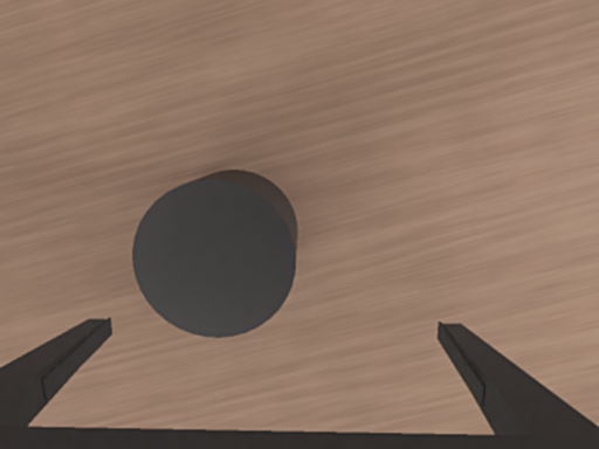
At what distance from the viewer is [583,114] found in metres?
0.172

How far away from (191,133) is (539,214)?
14.9 centimetres

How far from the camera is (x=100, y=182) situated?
0.179 metres

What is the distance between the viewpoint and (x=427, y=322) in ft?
0.622

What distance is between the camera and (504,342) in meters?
0.191

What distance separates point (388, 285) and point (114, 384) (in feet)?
0.436

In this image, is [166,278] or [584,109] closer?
[166,278]

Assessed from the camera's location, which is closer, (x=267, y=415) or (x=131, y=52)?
(x=131, y=52)

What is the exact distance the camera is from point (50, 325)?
19.2cm

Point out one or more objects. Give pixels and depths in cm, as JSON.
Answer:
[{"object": "cylinder", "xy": [218, 254], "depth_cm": 13.8}]

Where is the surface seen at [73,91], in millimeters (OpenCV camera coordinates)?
(-91, -53, 172)

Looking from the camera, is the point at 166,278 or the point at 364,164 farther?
the point at 364,164

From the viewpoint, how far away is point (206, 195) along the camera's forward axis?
0.440 ft

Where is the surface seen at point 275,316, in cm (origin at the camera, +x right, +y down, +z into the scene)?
(-1.1, 4.1, 19.0)

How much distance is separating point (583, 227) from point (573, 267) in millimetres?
18

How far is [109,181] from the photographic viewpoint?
17.9cm

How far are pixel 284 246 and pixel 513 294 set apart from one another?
112 millimetres

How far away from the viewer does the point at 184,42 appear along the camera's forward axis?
168 millimetres
